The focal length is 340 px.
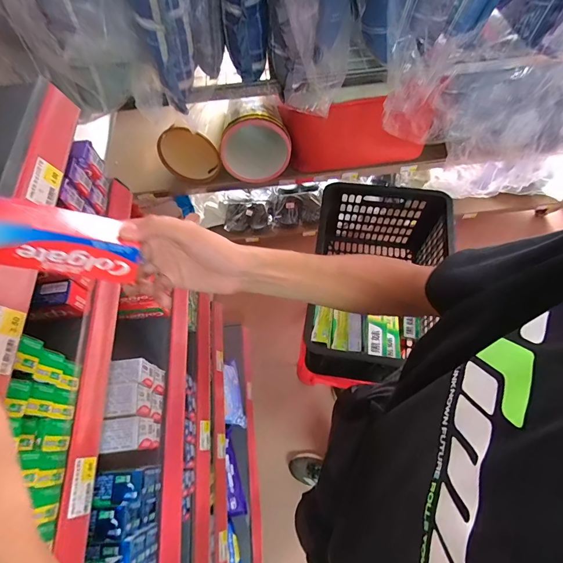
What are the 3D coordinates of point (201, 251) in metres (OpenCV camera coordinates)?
(-0.073, -0.028, 0.312)

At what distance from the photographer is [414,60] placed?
79.4cm

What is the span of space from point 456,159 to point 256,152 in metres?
0.716

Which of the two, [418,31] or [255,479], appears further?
[255,479]

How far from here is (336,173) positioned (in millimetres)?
1282

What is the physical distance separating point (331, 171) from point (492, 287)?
1057mm

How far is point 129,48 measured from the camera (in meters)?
0.793

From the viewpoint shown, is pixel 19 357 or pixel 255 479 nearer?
pixel 19 357

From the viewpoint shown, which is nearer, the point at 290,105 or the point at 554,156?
the point at 290,105

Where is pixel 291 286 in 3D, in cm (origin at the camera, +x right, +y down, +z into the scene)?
(1.1, 0.5, 37.4)

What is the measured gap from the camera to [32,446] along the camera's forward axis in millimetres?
362

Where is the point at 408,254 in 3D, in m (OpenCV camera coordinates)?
(0.422, -0.090, 1.131)

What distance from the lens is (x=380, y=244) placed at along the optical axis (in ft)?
3.816

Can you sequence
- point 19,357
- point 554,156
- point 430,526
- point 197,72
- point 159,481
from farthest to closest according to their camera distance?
1. point 554,156
2. point 197,72
3. point 159,481
4. point 19,357
5. point 430,526

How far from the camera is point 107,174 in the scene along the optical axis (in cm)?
139.3

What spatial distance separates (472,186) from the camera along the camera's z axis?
4.222 ft

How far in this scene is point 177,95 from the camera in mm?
894

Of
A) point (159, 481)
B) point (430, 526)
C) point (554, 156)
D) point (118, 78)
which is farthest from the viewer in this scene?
point (554, 156)

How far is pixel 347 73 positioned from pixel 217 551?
128.4 centimetres

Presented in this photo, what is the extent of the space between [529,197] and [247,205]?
1230 mm

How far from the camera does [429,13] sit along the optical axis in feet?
2.735

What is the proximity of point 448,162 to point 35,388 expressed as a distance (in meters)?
1.347

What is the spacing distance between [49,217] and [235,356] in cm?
109.1
